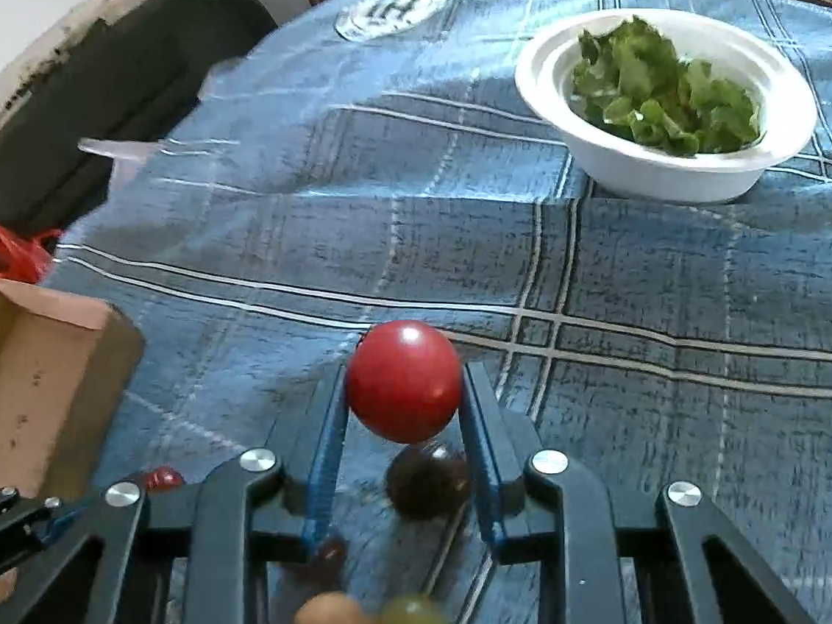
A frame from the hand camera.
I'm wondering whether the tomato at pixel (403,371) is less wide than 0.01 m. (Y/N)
N
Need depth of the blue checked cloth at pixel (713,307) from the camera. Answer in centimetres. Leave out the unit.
14.9
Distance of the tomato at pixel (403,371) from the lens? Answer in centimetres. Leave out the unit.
10.6
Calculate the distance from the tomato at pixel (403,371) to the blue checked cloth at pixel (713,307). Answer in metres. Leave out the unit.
0.132
